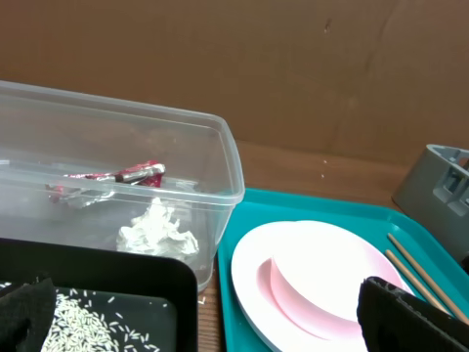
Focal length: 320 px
1. Could you work out how far sideways the hand must move to line up with the teal serving tray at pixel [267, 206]?
Right by 0.082 m
2. how far till the fingertips are even with the teal serving tray
Approx. 0.307 m
3. How deep is the bowl at pixel [325, 259] relative to the fingertips, in the gripper's pointing direction?
Approx. 0.191 m
4. left or right to line up w/ the bowl at pixel [325, 259]?
Right
